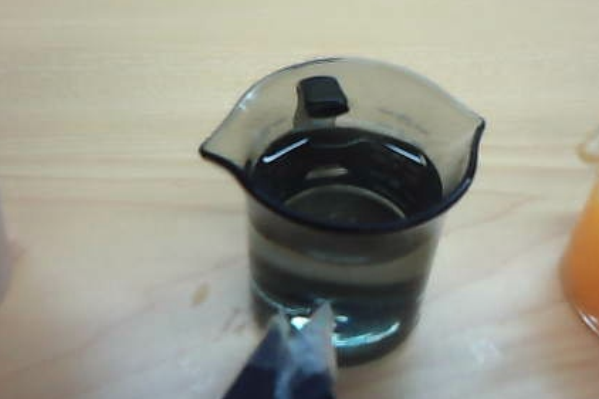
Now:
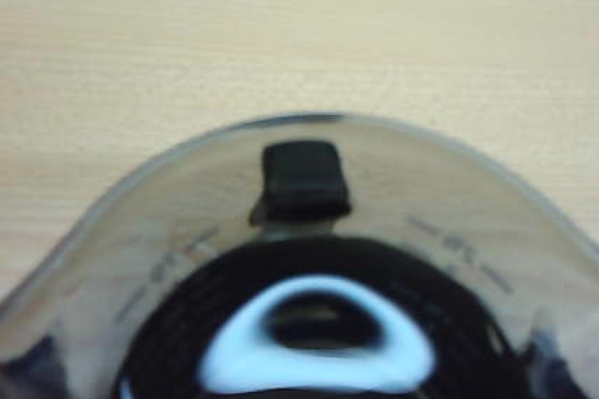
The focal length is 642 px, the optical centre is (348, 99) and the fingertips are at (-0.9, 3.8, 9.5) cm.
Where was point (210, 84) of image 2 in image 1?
[243, 67]
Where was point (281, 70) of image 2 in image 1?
[289, 56]
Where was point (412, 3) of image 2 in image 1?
[375, 6]
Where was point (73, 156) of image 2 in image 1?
[165, 116]
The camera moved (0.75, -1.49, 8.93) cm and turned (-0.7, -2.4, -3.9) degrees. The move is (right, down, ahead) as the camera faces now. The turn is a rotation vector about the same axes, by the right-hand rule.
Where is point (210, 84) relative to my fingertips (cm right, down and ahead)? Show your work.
Match in image 1: (243, 67)
Lens distortion: small
With the camera's turn undone = (243, 67) rotated by (0.7, 2.4, 3.9) degrees = (273, 53)
Parallax in x = 273 - 210 = 63 px
Pixels from centre = 273 - 348 = -75 px
Depth = (focal length * move right - pixels from centre * move ahead) / parallax = (642 * 0.75 - (-75) * 8.93) / 63 = (481.5 - (-669.75)) / 63 = 1151.25 / 63 = 18.3 cm
Right of the camera = (x - centre x) * depth / focal length = (210 - 348) * 18.3 / 642 = -3.9 cm
Down from the camera = (y - centre y) * depth / focal length = (84 - 99) * 18.3 / 642 = -0.4 cm
From the fingertips = (right, down, depth) - fingertips = (-3.9, -0.4, 18.3) - (-0.9, 3.8, 9.5) = (-3.0, -4.2, 8.8) cm
If I closed now, would that point be between the fingertips? no
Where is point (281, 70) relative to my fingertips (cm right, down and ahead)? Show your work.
Match in image 1: (289, 56)
Lens distortion: small
With the camera's turn undone = (289, 56) rotated by (0.7, 2.4, 3.9) degrees = (319, 45)
Parallax in x = 319 - 281 = 38 px
Pixels from centre = 319 - 348 = -29 px
Depth = (focal length * move right - pixels from centre * move ahead) / parallax = (642 * 0.75 - (-29) * 8.93) / 38 = (481.5 - (-258.97)) / 38 = 740.47 / 38 = 19.5 cm
Right of the camera = (x - centre x) * depth / focal length = (281 - 348) * 19.5 / 642 = -2.0 cm
Down from the camera = (y - centre y) * depth / focal length = (70 - 99) * 19.5 / 642 = -0.9 cm
From the fingertips = (right, down, depth) - fingertips = (-2.0, -0.9, 19.5) - (-0.9, 3.8, 9.5) = (-1.1, -4.7, 10.0) cm
If I closed now, would that point be between the fingertips? no
